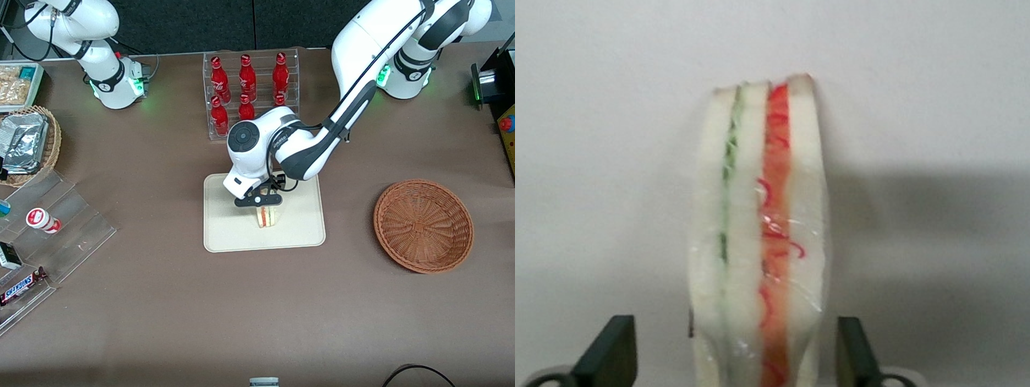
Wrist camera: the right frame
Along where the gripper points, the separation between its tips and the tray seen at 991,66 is 2.4in.
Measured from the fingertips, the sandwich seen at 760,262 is 1.0in away.
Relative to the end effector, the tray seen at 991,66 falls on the right.
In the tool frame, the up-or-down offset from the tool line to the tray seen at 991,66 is 3.7in up.
